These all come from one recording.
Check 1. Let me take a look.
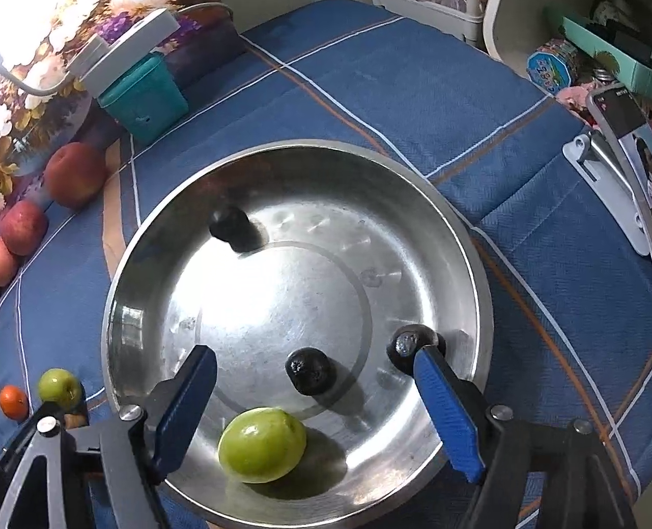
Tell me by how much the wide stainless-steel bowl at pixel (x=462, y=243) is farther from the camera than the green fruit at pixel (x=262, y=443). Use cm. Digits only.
2.0
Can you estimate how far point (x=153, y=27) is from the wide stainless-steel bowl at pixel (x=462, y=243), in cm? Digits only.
32.9
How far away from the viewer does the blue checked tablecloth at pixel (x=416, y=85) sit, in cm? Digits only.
24.4
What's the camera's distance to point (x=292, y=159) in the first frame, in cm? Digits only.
19.7
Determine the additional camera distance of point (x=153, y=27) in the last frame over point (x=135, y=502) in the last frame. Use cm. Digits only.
16.6
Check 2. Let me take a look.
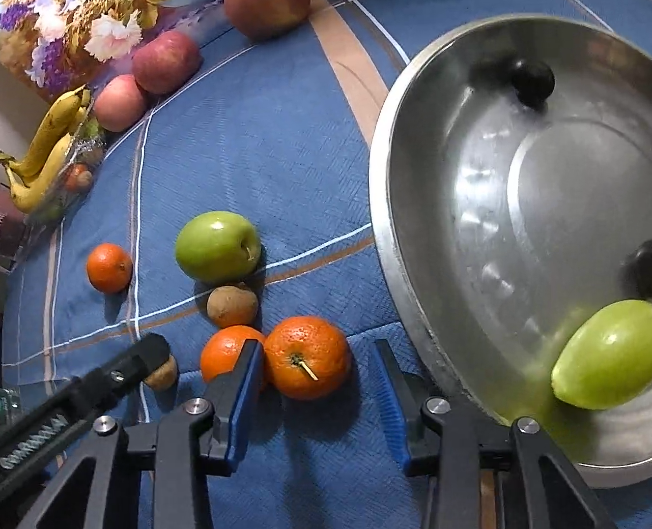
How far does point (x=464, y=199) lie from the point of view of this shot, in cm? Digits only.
13.4
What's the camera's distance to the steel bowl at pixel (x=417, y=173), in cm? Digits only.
12.8
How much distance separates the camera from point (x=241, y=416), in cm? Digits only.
7.7
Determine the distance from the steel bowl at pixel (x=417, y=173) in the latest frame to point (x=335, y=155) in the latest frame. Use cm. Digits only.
5.3
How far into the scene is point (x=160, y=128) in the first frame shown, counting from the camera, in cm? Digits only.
28.5
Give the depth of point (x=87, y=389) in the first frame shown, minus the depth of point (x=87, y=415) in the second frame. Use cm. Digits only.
10.4
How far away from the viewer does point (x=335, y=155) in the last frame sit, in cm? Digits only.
16.3
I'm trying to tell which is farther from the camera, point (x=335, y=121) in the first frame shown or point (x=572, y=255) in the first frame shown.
point (x=335, y=121) in the first frame shown
